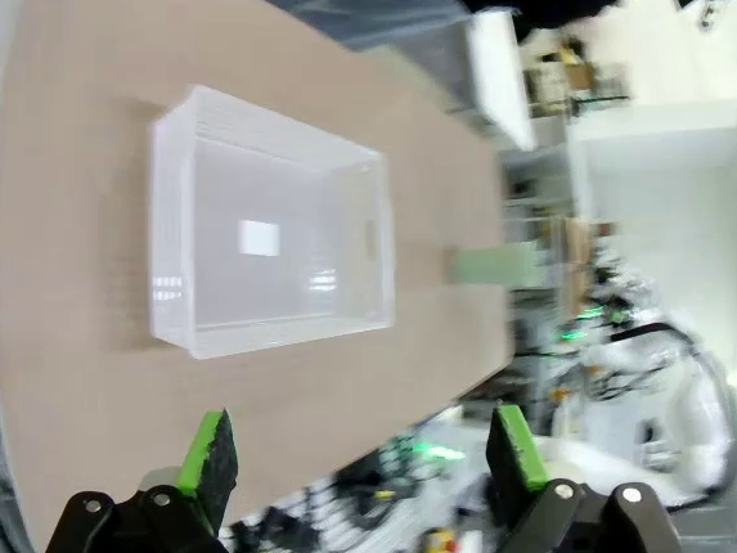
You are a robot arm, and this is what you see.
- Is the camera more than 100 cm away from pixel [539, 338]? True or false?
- True.
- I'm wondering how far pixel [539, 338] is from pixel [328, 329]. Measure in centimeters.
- 217.8 cm.
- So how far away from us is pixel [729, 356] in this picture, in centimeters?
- 352.7 cm.
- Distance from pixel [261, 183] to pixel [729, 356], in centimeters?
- 482.9 cm.
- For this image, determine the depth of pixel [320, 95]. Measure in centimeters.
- 57.2 cm.
